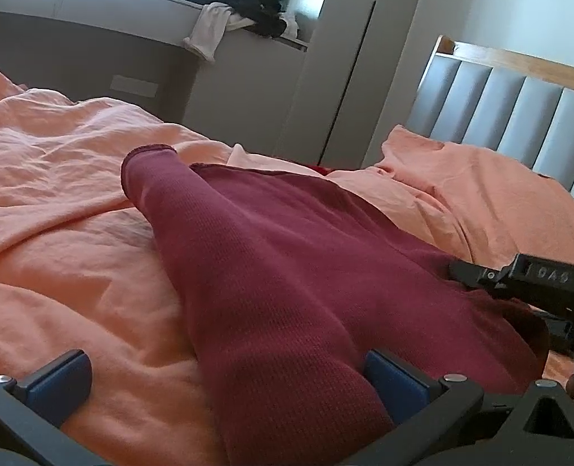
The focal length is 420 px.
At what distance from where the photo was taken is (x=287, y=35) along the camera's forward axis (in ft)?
6.01

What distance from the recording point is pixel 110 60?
191.2 centimetres

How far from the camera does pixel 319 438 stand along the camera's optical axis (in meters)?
0.11

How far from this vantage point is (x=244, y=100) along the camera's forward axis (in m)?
1.84

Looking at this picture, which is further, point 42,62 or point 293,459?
point 42,62

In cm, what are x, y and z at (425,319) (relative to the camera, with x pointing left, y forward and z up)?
(-6.8, 19.6, -4.1)

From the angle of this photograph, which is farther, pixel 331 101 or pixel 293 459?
pixel 331 101

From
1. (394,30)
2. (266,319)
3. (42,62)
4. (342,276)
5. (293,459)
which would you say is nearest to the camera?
(293,459)

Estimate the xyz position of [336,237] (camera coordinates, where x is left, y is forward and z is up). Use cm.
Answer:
(-2.9, 24.2, -0.3)

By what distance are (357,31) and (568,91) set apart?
1.16m

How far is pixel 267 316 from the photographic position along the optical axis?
0.14m

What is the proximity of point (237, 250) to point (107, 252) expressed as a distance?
0.11m

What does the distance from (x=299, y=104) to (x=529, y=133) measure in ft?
3.63

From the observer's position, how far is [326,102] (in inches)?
80.06

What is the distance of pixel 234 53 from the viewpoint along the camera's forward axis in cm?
172.4

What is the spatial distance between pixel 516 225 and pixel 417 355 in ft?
2.00

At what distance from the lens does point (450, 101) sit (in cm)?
149.7

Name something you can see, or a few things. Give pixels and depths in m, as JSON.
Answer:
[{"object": "padded grey headboard", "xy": [561, 130], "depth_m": 1.090}]
